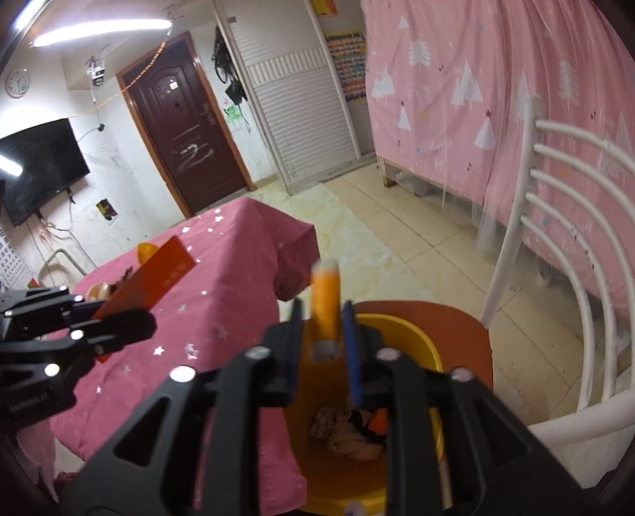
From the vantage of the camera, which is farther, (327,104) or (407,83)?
(327,104)

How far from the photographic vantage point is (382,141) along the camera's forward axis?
1.489 meters

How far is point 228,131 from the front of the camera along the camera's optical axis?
2.198 metres

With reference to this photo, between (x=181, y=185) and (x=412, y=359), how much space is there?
2.883 m

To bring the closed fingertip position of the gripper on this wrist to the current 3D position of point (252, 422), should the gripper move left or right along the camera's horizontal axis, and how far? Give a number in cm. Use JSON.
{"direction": "left", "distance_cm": 1.9}

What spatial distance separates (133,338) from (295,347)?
0.303 ft

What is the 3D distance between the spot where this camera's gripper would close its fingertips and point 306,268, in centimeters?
38.6

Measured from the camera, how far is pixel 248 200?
1.208ft

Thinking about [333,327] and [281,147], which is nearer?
[333,327]

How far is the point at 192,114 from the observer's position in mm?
2013

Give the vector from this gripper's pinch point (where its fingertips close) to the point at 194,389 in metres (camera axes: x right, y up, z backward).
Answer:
(-0.040, -0.006, 0.070)

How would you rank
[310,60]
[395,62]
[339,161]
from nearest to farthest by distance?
[395,62]
[310,60]
[339,161]

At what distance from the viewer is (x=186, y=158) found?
2228mm

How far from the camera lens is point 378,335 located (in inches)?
3.67

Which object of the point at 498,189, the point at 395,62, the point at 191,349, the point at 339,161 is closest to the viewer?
the point at 191,349

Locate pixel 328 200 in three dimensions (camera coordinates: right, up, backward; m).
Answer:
(0.051, 0.393, -1.898)

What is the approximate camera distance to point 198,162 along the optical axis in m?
2.303

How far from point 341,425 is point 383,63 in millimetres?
1669

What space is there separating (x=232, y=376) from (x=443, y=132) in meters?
1.287

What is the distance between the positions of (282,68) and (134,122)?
1658 mm

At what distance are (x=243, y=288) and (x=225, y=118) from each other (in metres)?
2.509

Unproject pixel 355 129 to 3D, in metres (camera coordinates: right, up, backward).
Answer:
(0.312, 1.118, -2.052)

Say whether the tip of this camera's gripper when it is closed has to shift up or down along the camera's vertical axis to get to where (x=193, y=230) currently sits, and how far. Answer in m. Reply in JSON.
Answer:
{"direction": "up", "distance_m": 0.069}

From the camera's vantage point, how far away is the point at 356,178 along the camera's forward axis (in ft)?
6.752

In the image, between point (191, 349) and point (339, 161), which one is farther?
point (339, 161)

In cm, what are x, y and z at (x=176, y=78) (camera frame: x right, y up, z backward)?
(-151.3, 178.6, -172.5)

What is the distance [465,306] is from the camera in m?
0.878
